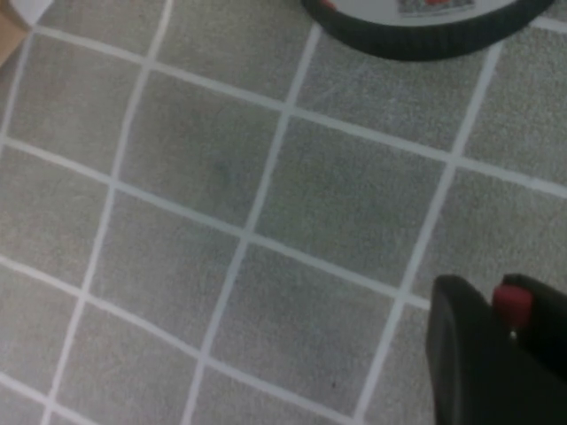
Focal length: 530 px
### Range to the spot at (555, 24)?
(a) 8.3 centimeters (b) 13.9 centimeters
(b) 13.9 centimeters

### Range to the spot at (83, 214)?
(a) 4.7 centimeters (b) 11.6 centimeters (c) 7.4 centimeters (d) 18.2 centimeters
(d) 18.2 centimeters

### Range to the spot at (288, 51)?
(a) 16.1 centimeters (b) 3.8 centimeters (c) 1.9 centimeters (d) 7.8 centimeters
(a) 16.1 centimeters

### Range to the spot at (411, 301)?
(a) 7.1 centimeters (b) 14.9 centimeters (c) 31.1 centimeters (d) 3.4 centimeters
(b) 14.9 centimeters

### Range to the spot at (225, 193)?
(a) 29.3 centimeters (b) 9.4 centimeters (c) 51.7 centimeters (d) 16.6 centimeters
(d) 16.6 centimeters

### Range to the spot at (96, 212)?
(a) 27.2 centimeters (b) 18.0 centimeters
(b) 18.0 centimeters

